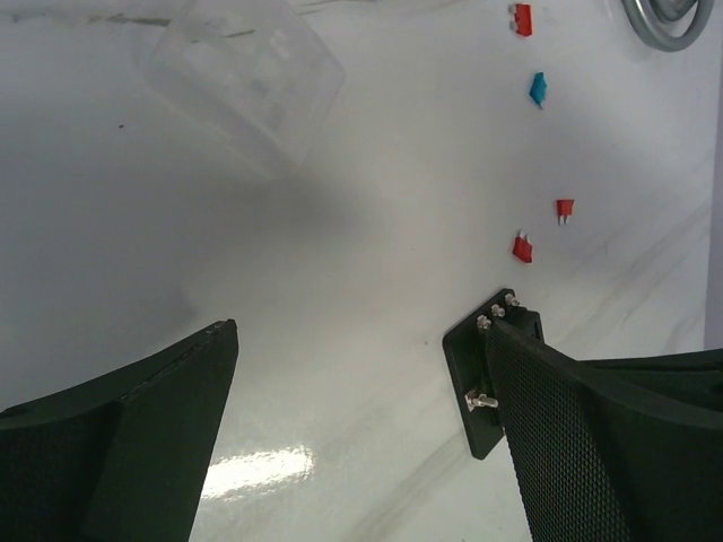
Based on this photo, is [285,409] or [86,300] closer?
[86,300]

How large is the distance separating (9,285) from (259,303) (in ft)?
0.26

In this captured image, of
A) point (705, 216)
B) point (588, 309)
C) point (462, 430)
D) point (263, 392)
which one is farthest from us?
point (705, 216)

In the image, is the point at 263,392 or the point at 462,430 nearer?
the point at 263,392

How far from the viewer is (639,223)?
0.44 m

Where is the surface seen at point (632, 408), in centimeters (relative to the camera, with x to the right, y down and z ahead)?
(4.6, 2.3, 7.5)

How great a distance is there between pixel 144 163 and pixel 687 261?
2.040 feet

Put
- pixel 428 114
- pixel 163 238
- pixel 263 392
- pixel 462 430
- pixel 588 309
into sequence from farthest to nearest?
pixel 588 309
pixel 462 430
pixel 428 114
pixel 263 392
pixel 163 238

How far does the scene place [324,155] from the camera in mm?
192

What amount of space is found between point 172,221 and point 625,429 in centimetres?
14.2

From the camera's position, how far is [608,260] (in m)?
0.39

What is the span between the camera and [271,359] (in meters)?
0.18

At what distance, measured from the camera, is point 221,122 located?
0.533 ft

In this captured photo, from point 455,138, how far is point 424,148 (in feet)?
0.09

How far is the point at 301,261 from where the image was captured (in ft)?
0.61

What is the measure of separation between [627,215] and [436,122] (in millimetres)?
277

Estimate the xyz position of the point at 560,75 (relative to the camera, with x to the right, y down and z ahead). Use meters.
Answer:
(0.148, -0.147, 0.325)

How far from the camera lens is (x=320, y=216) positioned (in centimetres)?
19.2

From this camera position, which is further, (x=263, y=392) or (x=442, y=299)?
(x=442, y=299)

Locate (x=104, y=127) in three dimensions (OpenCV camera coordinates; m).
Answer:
(-0.081, -0.046, 0.138)

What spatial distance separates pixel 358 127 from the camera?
8.01 inches

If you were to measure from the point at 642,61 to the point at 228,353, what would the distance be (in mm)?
487

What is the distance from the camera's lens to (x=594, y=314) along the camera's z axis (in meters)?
0.37
